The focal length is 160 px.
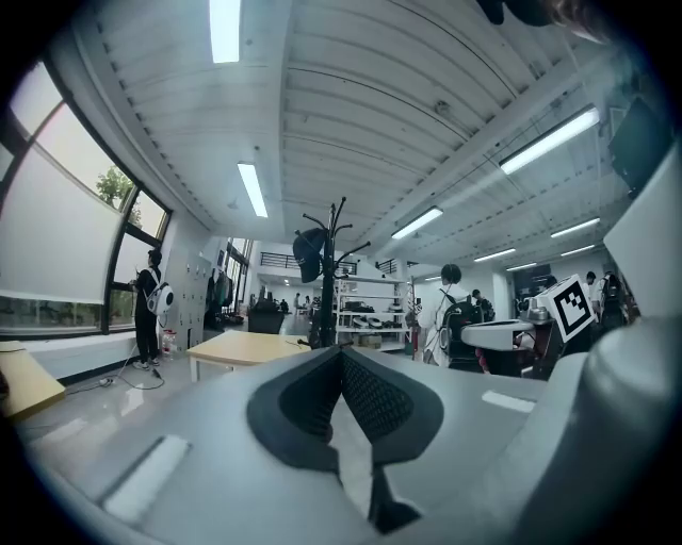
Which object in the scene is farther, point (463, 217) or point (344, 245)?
point (344, 245)

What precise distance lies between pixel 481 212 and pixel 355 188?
239.7 centimetres

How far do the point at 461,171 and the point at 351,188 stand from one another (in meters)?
1.49

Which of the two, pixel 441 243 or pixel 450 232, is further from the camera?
pixel 441 243

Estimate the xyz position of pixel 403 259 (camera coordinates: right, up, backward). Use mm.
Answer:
(1835, 350, -4522)

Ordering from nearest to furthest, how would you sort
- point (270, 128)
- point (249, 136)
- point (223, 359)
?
point (223, 359) → point (270, 128) → point (249, 136)

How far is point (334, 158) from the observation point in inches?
66.55

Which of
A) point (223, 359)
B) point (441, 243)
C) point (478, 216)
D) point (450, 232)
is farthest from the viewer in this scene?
point (441, 243)

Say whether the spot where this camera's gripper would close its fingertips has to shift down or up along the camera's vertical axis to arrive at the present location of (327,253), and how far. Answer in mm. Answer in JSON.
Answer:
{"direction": "up", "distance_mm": 137}

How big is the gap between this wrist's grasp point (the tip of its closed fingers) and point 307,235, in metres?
0.71

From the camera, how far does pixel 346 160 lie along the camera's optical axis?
1.71 m

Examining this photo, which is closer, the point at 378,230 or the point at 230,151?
the point at 230,151

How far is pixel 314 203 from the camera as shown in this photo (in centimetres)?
266.2

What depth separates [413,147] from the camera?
1426mm

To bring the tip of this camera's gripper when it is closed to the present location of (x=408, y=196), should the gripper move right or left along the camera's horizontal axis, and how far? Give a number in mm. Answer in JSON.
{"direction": "right", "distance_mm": 1037}

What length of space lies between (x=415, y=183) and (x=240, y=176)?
2503 mm

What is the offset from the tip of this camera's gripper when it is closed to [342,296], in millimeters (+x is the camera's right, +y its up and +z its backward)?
(34, -517, -3452)

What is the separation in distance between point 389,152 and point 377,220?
1616 mm

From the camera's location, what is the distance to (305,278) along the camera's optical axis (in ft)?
2.49

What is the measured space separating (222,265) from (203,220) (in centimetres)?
167.7

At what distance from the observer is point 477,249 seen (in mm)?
3926

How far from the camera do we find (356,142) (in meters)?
1.45

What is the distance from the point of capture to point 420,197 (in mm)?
2008

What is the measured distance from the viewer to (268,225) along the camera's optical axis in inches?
133.50

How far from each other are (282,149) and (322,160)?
0.48 meters

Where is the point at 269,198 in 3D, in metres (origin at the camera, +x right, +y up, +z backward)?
(-1.195, 1.215, -2.419)

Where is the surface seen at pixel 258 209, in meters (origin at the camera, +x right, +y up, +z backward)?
(-1.248, 0.943, -2.194)
